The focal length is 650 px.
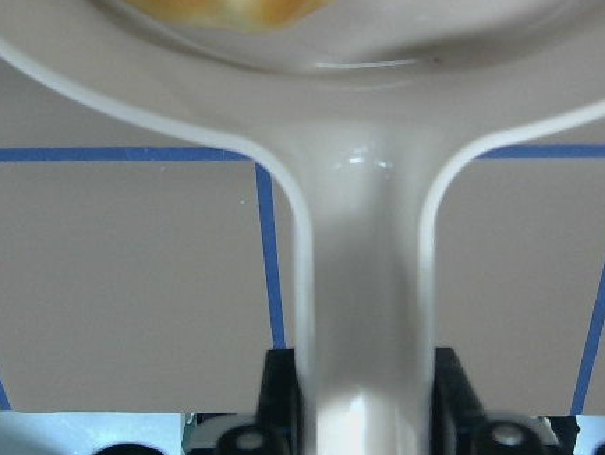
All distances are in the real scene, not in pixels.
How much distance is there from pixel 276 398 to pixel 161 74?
0.305ft

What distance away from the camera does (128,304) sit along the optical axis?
497 millimetres

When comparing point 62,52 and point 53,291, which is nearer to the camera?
point 62,52

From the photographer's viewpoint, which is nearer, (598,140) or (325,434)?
(325,434)

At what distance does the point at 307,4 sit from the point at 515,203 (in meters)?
0.293

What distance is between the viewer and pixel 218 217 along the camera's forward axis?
0.453 meters

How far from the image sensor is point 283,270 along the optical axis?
1.559ft

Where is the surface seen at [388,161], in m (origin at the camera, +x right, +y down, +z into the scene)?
(0.021, -0.016, 0.157)

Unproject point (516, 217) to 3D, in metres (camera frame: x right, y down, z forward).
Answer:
(0.146, -0.007, 0.442)

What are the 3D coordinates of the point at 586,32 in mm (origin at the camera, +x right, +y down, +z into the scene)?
(76, -52, 174)

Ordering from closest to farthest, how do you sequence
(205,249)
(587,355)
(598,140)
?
(598,140) → (205,249) → (587,355)

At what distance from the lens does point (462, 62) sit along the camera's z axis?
18.8 cm

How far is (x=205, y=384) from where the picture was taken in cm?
53.6

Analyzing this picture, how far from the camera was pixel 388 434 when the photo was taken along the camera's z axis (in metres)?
0.149

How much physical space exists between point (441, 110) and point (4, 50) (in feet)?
0.337

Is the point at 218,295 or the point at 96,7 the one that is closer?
the point at 96,7

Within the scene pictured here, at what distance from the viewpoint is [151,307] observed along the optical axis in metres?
0.498

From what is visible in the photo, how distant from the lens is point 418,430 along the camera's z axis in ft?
0.476

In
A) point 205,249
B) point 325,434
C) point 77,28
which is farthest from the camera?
point 205,249

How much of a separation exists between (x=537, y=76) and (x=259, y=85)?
74 mm

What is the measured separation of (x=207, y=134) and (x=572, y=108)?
0.083 m

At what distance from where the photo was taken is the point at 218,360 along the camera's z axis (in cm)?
52.2

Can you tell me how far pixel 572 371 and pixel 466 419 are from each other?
43.5cm
